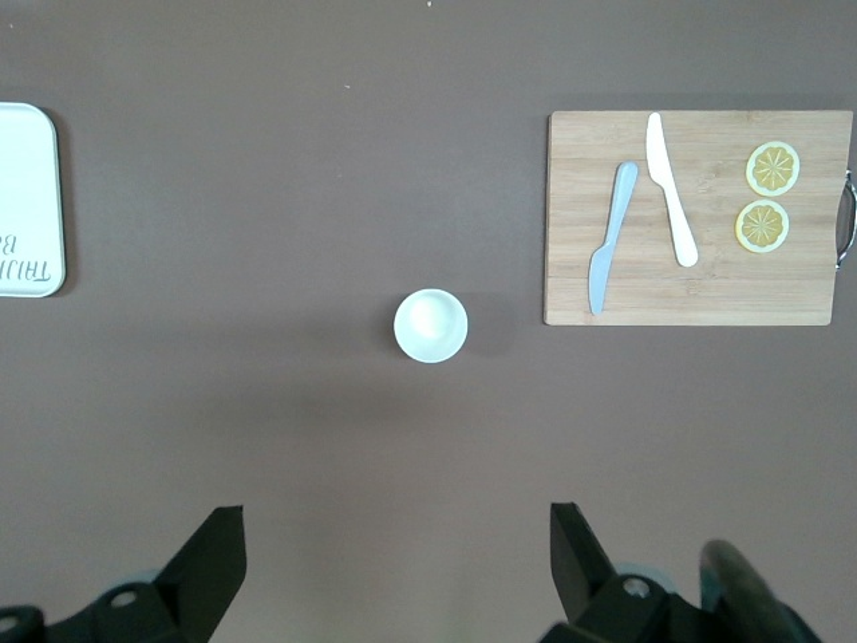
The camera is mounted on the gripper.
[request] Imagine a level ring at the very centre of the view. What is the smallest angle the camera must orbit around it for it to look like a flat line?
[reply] ~83°
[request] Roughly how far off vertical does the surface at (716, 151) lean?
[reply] ~89°
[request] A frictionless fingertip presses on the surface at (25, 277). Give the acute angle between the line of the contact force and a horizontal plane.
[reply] ~88°
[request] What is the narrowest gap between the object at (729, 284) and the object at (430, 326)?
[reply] ~98mm
